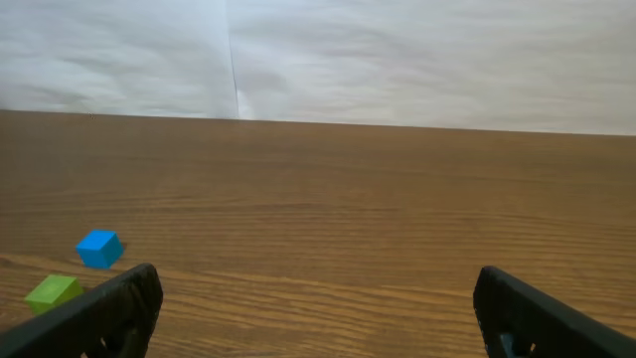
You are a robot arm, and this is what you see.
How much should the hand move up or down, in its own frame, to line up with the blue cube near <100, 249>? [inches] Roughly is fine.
Go 5 in down.

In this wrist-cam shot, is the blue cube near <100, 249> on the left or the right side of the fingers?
It's left for the blue cube near <100, 249>.

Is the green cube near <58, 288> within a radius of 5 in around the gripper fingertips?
no

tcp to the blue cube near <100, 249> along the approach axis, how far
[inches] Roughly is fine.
Looks like 7 in.

